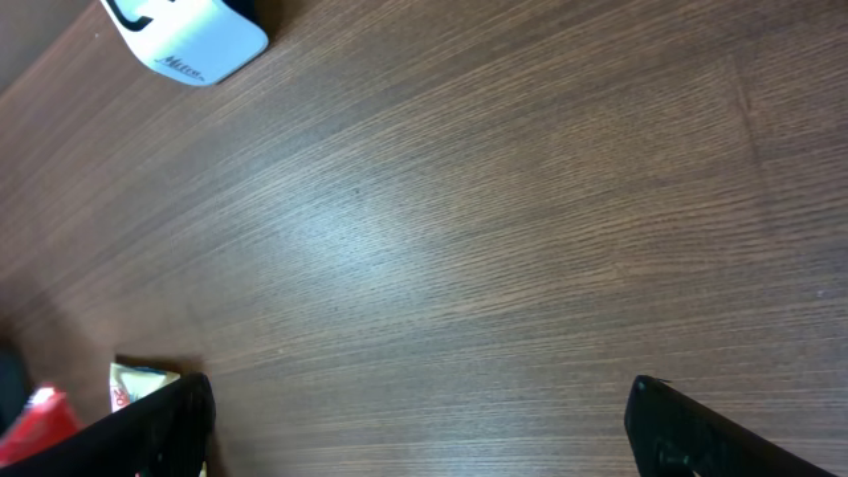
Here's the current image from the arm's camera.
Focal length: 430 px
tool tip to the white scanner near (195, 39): 309mm.
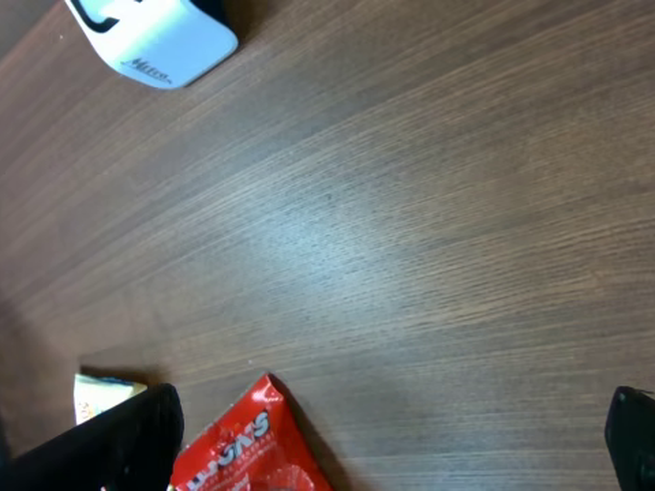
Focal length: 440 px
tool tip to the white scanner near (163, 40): 309mm.
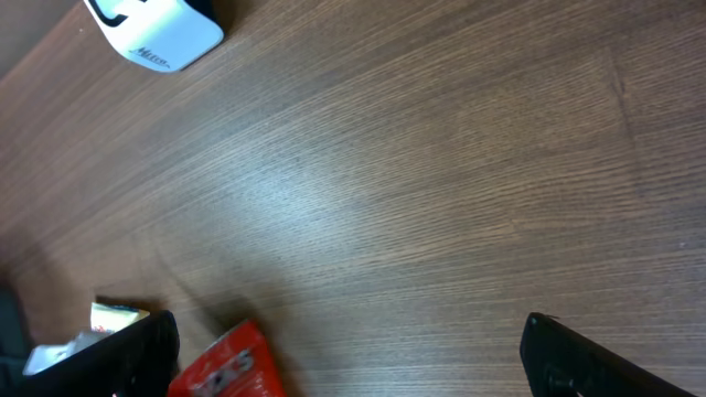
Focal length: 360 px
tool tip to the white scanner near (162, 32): 308mm.
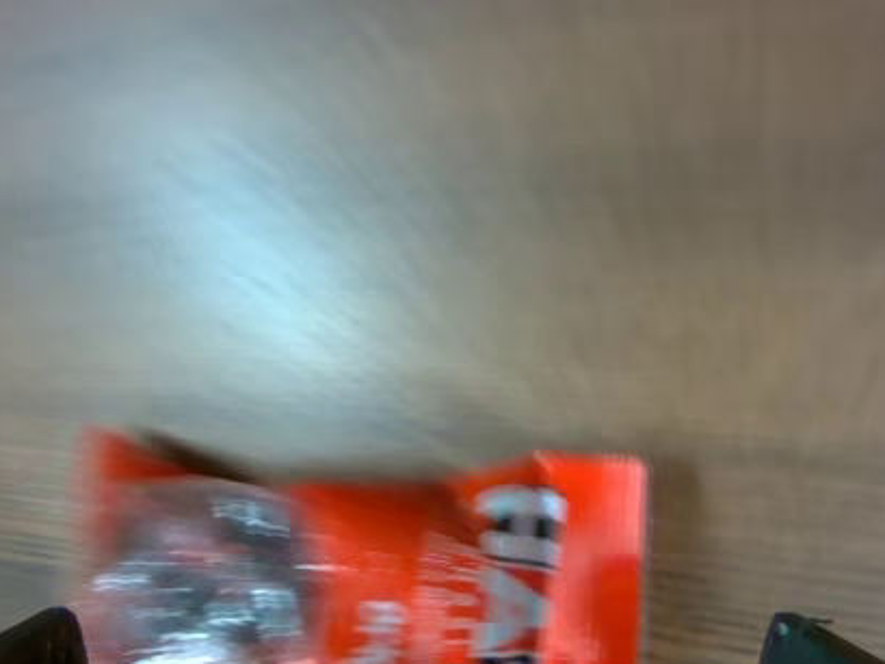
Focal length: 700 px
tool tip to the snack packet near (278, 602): 86mm.
